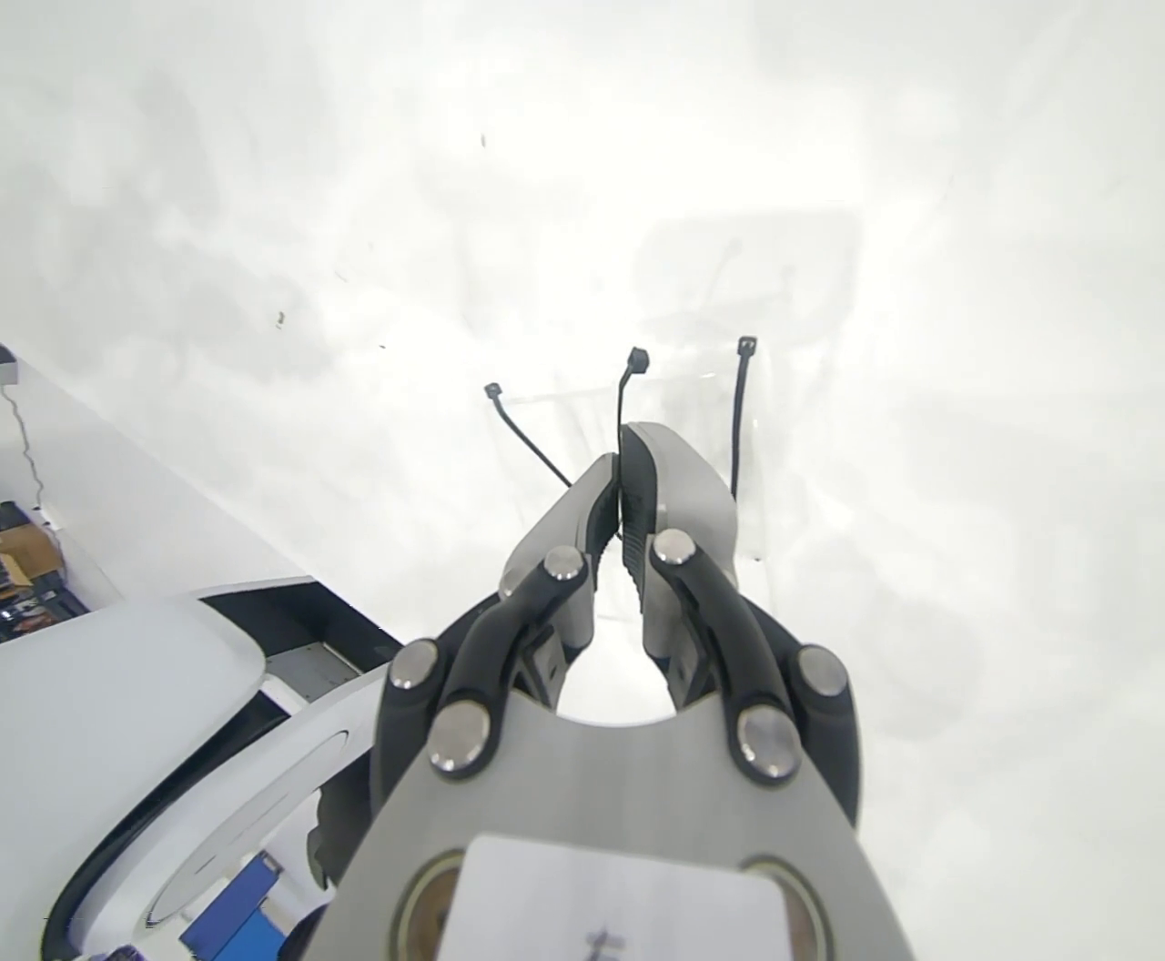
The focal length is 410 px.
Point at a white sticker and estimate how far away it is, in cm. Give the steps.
Position in the image: (528, 899)
Endpoints: (454, 898), (782, 898)
Size in the image = 782 − 454 = 328 px
Actual size ≈ 3.7 cm
Depth = focal length × actual size ÷ size in the image = 410 × 3.7 ÷ 328 = 4.6 cm
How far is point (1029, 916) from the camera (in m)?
0.180
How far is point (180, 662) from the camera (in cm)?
33.1
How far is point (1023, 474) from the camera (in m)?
0.127
